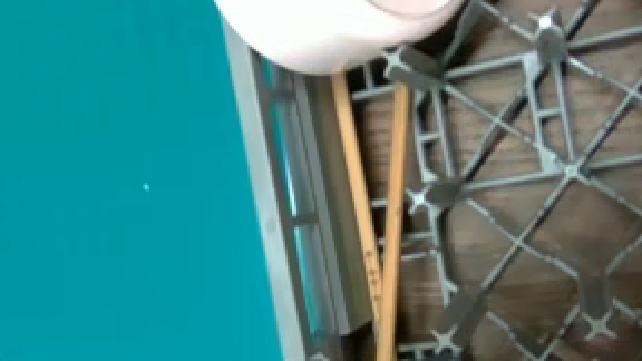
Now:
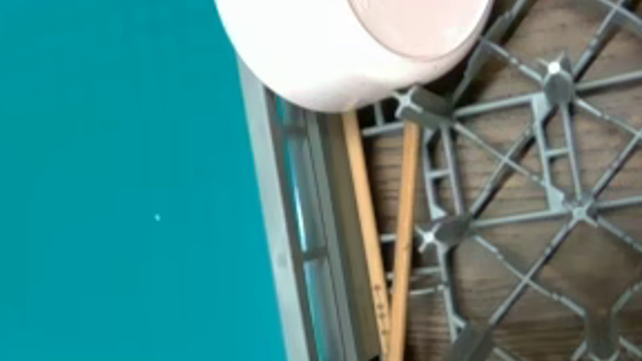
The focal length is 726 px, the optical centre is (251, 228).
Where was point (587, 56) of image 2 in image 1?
[580, 13]
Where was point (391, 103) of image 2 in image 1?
[380, 64]
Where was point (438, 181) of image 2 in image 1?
[429, 145]
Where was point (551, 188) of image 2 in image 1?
[544, 149]
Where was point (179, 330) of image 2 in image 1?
[171, 301]
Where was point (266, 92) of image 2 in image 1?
[252, 55]
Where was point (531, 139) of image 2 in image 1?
[523, 99]
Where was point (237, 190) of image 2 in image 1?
[226, 158]
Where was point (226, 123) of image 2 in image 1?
[214, 90]
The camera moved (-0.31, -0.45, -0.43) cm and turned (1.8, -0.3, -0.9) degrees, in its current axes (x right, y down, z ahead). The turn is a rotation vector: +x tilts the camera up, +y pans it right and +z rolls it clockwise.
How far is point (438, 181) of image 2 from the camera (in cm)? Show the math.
Match in image 1: (429, 145)
Lens distortion: small
Without the rotation = (429, 145) rotated by (-1.8, 0.3, 0.9) degrees = (434, 171)
Shift in y = 171 - 181 = -10 px
Pixels from centre = 171 - 228 = -57 px
Depth = (focal length * move down - pixels from centre * move ahead) / shift = (726 * (-0.45) - (-57) * (-0.43)) / (-10) = (-326.7 - 24.51) / (-10) = -351.21 / (-10) = 35.1 cm
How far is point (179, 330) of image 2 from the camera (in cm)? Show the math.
Match in image 1: (171, 301)
Lens distortion: small
Without the rotation = (171, 301) rotated by (-1.8, 0.3, 0.9) degrees = (173, 323)
Shift in y = 323 - 330 = -7 px, too small to triangulate
Depth ≈ 41.8 cm
